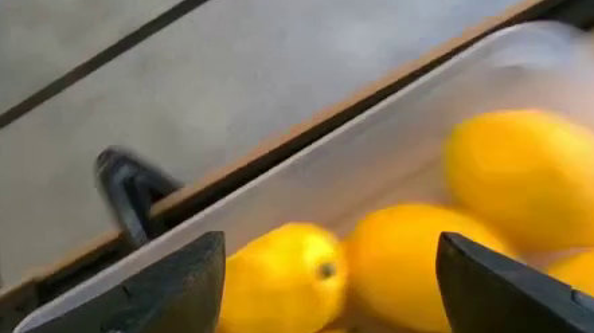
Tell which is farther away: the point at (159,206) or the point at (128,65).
point at (128,65)
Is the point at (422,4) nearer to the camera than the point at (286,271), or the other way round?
point at (286,271)
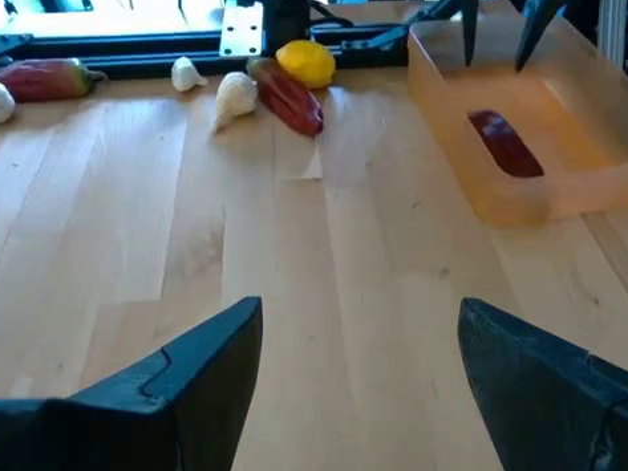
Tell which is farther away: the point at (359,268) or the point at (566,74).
point at (566,74)
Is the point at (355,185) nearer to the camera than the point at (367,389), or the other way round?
point at (367,389)
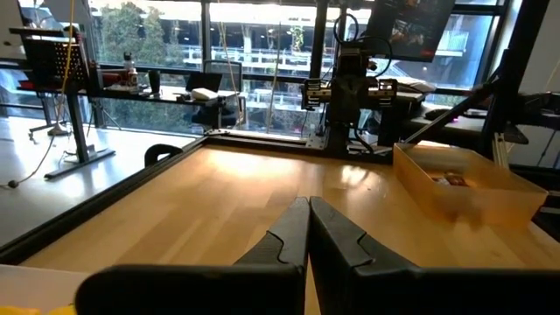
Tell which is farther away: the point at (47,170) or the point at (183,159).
point at (47,170)
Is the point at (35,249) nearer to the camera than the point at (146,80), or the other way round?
point at (35,249)
